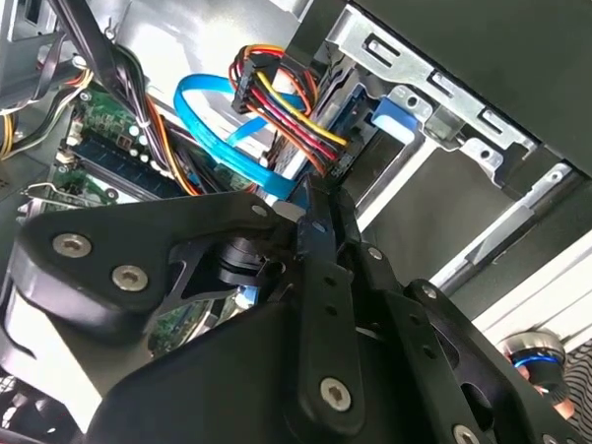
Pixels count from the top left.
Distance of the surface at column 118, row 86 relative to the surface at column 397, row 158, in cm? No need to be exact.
17 cm.

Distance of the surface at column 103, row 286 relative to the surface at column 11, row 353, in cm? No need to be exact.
3 cm.

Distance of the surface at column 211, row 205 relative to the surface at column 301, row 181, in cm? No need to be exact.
6 cm.

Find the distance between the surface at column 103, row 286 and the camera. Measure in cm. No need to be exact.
7 cm.

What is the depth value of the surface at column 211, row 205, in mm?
106 mm.

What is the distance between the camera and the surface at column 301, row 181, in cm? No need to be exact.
16 cm.

